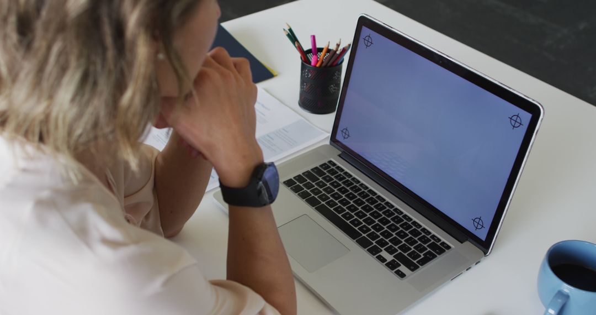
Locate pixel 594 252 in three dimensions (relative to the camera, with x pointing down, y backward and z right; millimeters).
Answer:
(138, -816, 433)

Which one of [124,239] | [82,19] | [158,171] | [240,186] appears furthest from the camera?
[158,171]

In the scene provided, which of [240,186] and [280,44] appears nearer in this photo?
[240,186]

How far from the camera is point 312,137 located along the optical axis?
117 cm

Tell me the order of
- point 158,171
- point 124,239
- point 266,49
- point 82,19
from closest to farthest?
point 82,19, point 124,239, point 158,171, point 266,49

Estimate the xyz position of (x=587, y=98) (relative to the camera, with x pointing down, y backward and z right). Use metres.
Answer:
(-0.28, -2.64, 1.37)

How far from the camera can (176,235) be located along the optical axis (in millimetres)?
942

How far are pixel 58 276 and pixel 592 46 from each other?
3157mm

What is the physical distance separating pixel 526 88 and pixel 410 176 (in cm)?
50

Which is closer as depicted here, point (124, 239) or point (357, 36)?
point (124, 239)

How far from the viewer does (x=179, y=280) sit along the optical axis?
598mm

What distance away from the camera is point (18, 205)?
0.55m

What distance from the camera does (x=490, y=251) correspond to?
0.90 metres

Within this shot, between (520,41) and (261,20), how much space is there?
1987 millimetres

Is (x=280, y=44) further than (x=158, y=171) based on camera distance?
Yes

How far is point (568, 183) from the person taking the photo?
106cm

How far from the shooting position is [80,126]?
1.73 feet

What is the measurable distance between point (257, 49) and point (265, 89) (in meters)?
0.18

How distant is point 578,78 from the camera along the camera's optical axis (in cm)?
278

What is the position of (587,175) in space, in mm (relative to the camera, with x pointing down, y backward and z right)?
(35, -1075, 557)

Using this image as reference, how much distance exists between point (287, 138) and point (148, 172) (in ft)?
1.12

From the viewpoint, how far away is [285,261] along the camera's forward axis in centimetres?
78

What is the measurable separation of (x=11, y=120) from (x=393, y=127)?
65 cm
